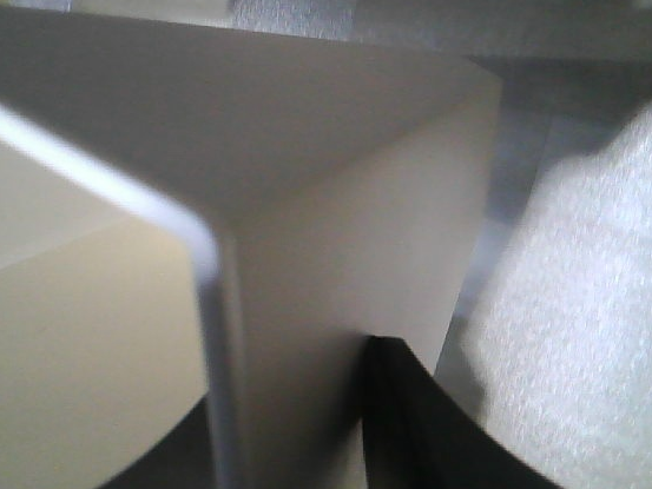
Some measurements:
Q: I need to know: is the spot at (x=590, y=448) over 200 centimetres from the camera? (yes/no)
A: no
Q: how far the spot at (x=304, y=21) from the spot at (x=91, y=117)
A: ~73.4 centimetres
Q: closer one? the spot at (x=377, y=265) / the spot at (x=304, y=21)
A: the spot at (x=377, y=265)
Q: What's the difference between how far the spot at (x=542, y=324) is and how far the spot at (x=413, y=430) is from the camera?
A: ~57.5 centimetres
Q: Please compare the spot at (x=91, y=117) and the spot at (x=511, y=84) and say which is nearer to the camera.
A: the spot at (x=91, y=117)
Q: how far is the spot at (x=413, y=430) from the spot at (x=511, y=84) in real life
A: ~62.6 centimetres
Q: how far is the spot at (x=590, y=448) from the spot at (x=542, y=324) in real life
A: ~14.1 centimetres
